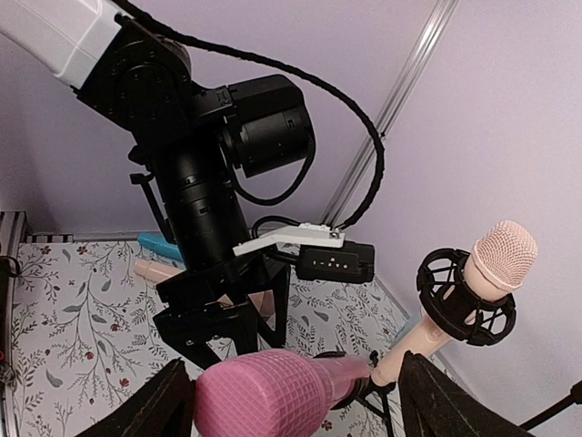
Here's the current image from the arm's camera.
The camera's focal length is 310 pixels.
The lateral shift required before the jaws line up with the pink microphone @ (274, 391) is 0.3 inches left.
